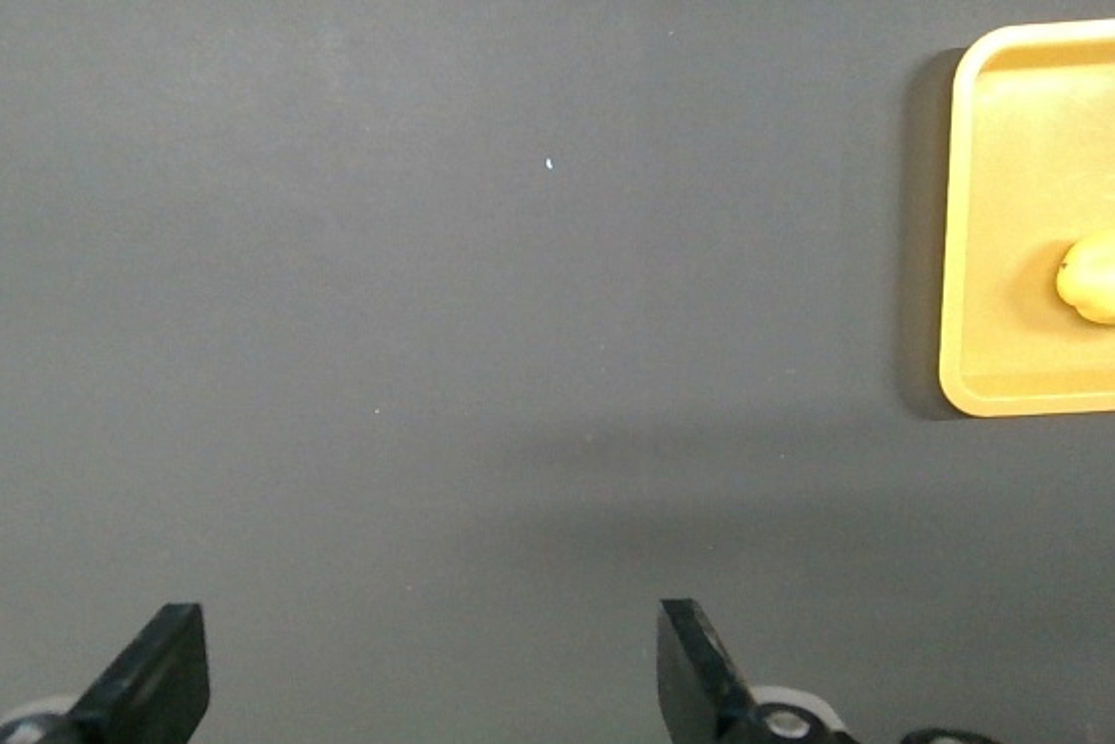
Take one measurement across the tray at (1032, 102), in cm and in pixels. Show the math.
Actual size ≈ 26.2 cm
Edge pixels: (1027, 26), (1027, 413)
Apparent size = 413 - 26 = 387 px
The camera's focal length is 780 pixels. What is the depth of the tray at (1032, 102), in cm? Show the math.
Distance = focal length · actual size / apparent size = 780 · 26.2 / 387 = 52.8 cm
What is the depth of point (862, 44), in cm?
52.9
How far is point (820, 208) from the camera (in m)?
0.549
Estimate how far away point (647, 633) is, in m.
0.609
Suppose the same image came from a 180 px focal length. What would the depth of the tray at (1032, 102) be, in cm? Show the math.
Distance = focal length · actual size / apparent size = 180 · 26.2 / 387 = 12.2 cm
